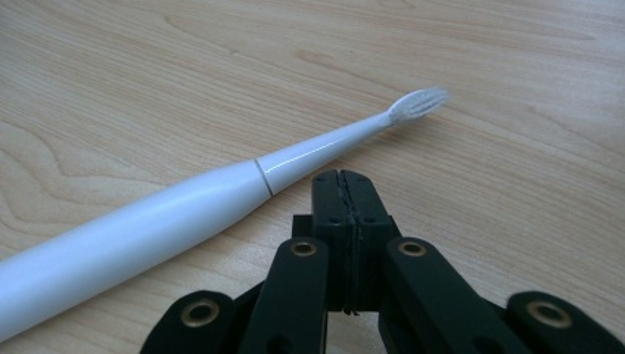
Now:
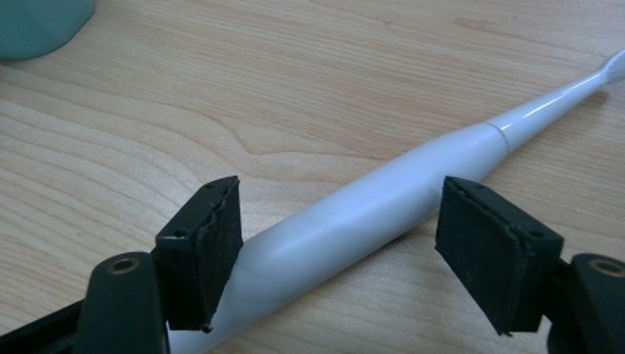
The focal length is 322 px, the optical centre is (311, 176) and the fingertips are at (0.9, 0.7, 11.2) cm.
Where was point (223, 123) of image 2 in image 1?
[48, 143]
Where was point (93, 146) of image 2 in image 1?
out of view
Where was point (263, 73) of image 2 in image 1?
[103, 94]
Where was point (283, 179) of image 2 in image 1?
[84, 202]
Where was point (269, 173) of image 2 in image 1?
[72, 196]
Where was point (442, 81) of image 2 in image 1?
[262, 112]
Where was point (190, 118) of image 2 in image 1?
[20, 137]
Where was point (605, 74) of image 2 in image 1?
[387, 116]
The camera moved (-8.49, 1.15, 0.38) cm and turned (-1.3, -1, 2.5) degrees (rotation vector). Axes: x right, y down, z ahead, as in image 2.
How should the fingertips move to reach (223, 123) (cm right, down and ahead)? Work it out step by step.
Same point in image 1: (48, 143)
Lens distortion: small
Corrected for the turn = (48, 143) rotated by (1.3, 1, -2.5) degrees = (55, 147)
Parallax in x = 55 - 223 = -168 px
Pixels from centre = 55 - 311 = -256 px
Depth = (focal length · move right - pixels from centre · move ahead) / parallax = (322 · (-8.49) - (-256) · 0.38) / (-168) = (-2733.78 - (-97.28)) / (-168) = -2636.5 / (-168) = 15.7 cm
Right of the camera = (x - centre x) · depth / focal length = (223 - 311) · 15.7 / 322 = -4.3 cm
Down from the camera = (y - centre y) · depth / focal length = (123 - 176) · 15.7 / 322 = -2.6 cm
From the fingertips = (right, down, depth) - fingertips = (-4.3, -2.6, 15.7) - (0.9, 0.7, 11.2) = (-5.2, -3.3, 4.5) cm
Is that point where the fingertips would close? no
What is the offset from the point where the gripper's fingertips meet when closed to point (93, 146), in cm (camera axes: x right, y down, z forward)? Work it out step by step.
Same point in image 1: out of view, so can't triangulate
Estimated depth ≈ 15.8 cm
Right of the camera = (x - centre x) · depth / focal length = (93 - 311) · 15.8 / 322 = -10.7 cm
Down from the camera = (y - centre y) · depth / focal length = (146 - 176) · 15.8 / 322 = -1.5 cm
From the fingertips = (right, down, depth) - fingertips = (-10.7, -1.5, 15.8) - (0.9, 0.7, 11.2) = (-11.6, -2.2, 4.6) cm
Is that point where the fingertips would close? no
